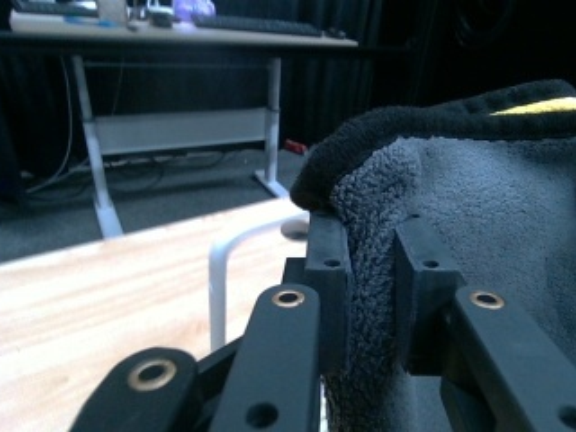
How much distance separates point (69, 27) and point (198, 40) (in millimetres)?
309

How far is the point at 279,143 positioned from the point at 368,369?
7.588 feet

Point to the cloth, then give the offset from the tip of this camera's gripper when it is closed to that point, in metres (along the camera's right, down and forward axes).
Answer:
(503, 234), offset (0.048, -0.002, 0.006)

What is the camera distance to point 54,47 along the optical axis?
0.889 meters

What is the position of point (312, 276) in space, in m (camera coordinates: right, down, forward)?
(0.005, 0.012, 0.078)

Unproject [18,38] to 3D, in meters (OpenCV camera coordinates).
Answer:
(-0.549, -0.364, 0.855)

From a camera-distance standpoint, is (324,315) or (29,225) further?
(29,225)

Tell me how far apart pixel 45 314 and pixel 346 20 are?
7.156 feet

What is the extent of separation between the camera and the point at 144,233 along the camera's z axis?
48.5 cm

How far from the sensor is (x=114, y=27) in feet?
3.455

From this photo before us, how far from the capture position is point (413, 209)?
3.93 inches

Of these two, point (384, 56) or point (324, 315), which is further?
point (384, 56)

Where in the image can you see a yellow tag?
(542, 105)

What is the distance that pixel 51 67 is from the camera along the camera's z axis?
1.653m

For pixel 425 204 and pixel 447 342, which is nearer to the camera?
pixel 447 342

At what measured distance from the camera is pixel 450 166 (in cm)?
11.1

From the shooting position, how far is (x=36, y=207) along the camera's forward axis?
5.421 ft

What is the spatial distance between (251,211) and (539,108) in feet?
1.428

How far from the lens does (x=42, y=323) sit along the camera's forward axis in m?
0.362
